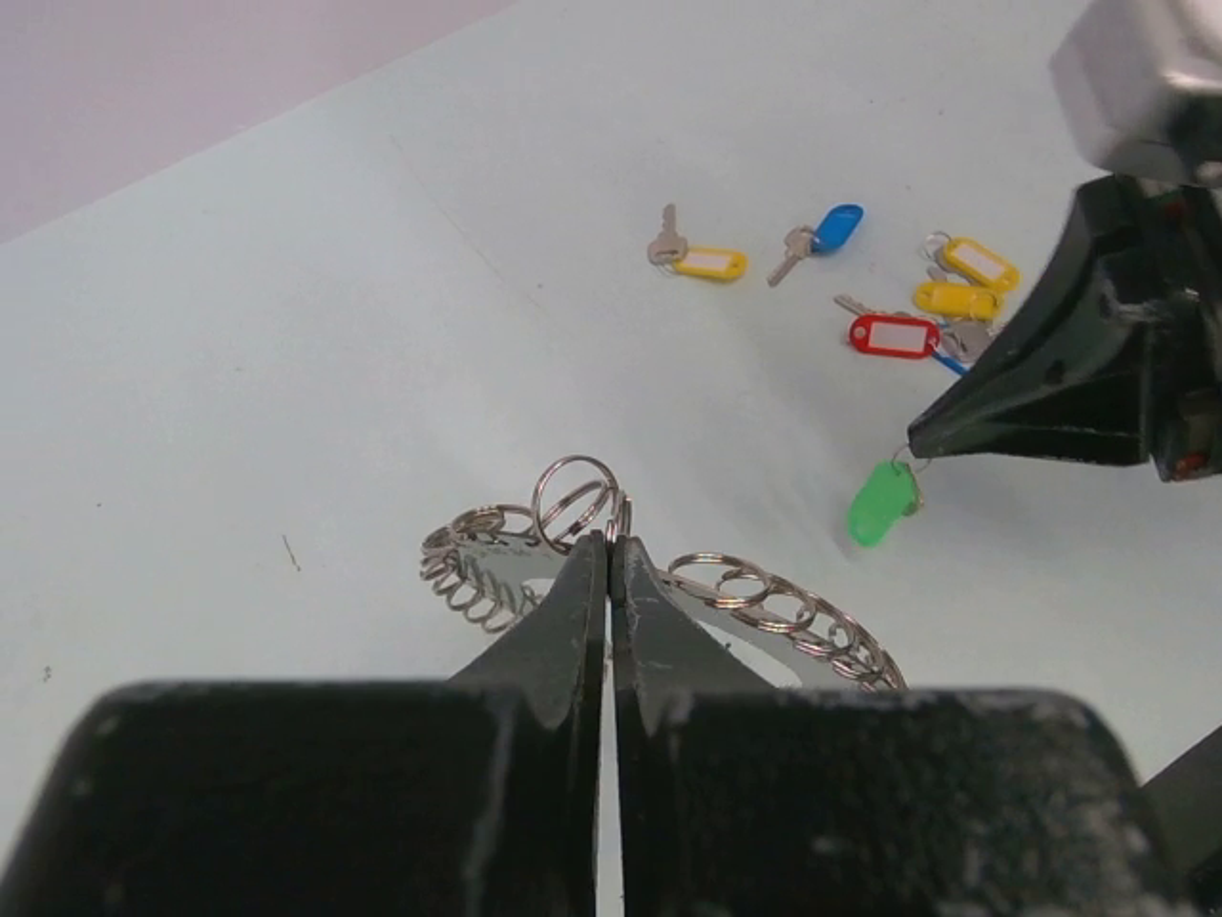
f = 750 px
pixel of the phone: No phone in this image
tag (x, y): (879, 503)
